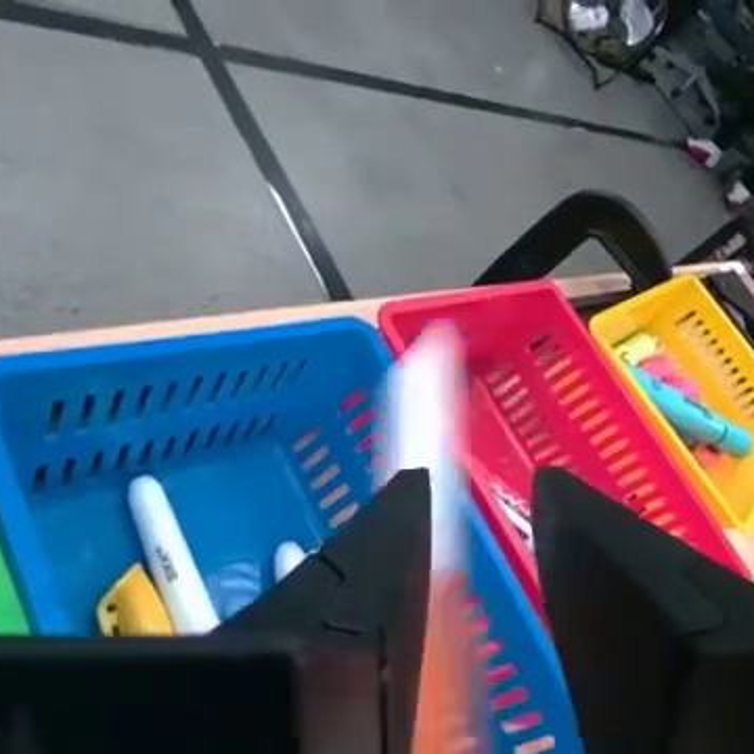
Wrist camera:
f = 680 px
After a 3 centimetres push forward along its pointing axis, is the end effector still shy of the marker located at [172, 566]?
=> Yes
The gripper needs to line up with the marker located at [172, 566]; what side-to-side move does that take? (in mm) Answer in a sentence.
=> To line the gripper up with the marker located at [172, 566], it needs to move 78 millimetres to the left.
